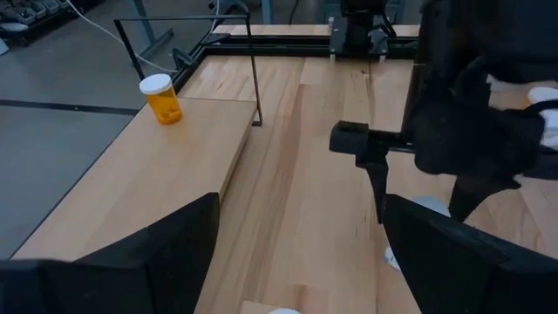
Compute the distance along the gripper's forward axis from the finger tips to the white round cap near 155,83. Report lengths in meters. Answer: approximately 0.317 m
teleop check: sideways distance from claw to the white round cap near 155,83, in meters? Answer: left 0.190 m
